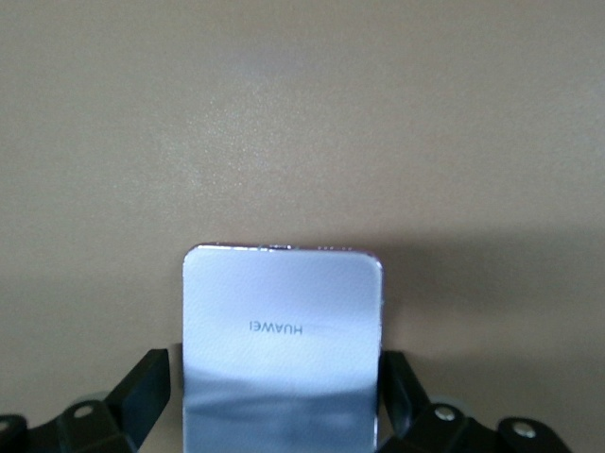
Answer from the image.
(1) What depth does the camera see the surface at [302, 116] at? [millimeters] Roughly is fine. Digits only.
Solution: 149
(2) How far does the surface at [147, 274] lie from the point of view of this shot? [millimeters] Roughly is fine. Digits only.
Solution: 158
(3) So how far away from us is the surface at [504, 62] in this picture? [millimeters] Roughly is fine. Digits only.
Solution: 140
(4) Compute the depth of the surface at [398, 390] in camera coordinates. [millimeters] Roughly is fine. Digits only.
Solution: 124
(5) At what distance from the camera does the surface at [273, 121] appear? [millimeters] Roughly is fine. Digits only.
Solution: 151
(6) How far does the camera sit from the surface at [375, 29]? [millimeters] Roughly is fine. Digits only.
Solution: 145
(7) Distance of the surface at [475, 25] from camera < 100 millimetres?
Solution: no
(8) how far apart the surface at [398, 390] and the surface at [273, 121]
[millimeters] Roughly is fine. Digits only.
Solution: 112
